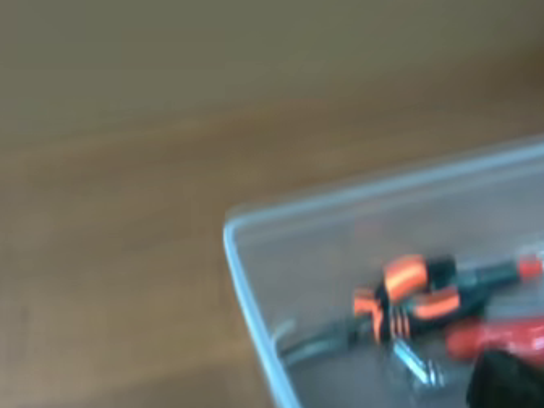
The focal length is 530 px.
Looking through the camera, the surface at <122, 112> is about 651 mm away.
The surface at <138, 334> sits 403 mm from the camera.
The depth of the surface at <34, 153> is 624 mm.
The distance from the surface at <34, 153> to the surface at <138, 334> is 334 mm.
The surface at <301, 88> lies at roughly 712 mm from the camera.
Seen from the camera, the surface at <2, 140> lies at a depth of 622 mm.
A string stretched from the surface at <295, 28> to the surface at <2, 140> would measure 391 mm.
